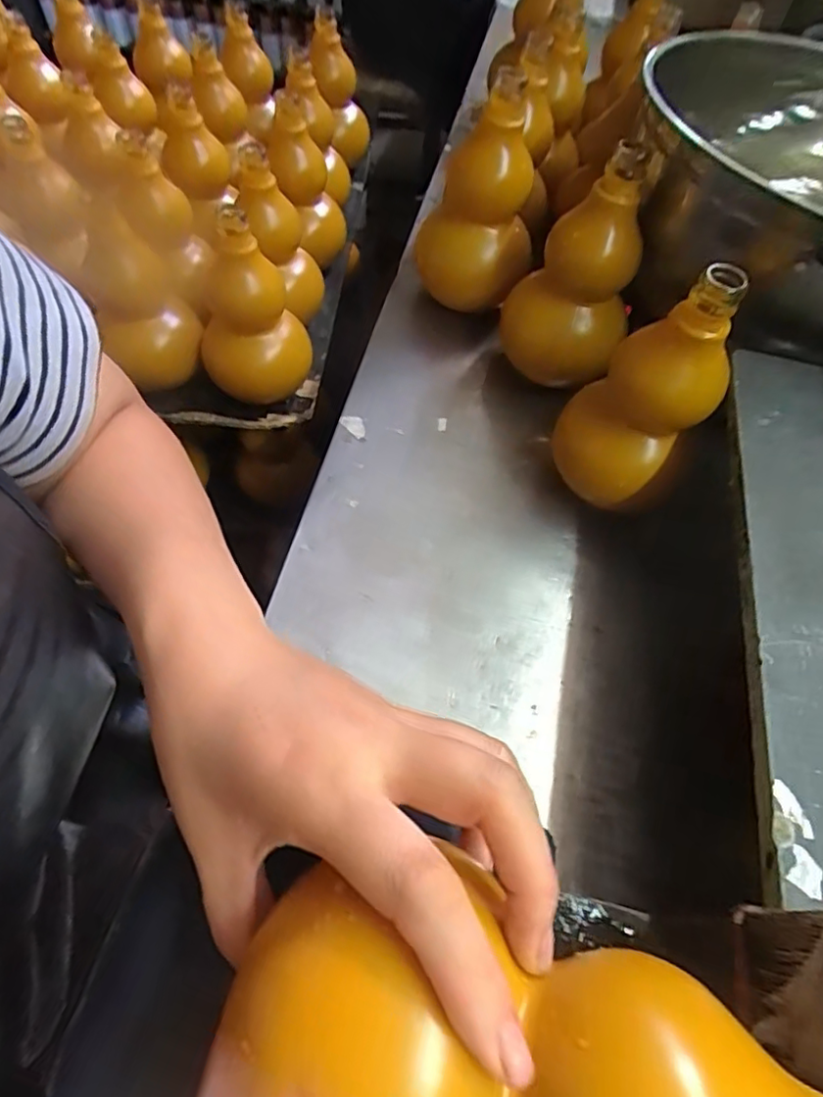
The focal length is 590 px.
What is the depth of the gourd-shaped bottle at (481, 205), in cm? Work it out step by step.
Edges: (523, 73), (428, 293)
Real size ≈ 19.5 cm
Size in the image = √((523 - 428)² + (293 - 73)²) = 240 px
Distance from the camera = focal length × real size / size in the image = 590 × 19.5 / 240 = 47.9 cm
